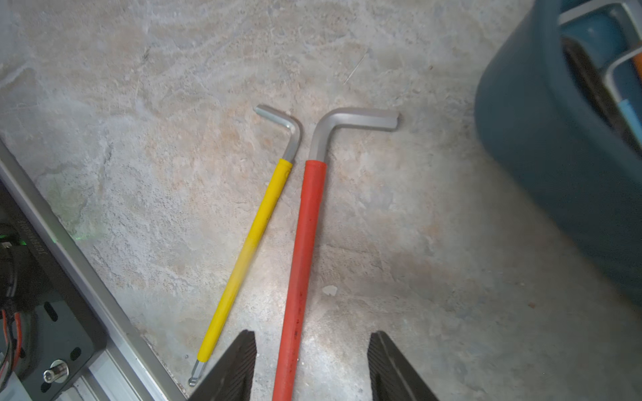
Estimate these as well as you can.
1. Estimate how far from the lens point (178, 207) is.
17.0 centimeters.
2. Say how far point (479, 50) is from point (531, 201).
9.1 centimeters.
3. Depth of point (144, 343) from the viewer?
17.2 centimeters.
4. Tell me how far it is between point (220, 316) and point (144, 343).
7.4 centimeters.
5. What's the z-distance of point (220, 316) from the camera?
15.3 centimeters.
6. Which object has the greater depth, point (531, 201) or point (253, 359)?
Point (531, 201).
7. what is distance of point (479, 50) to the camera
13.8 centimeters.
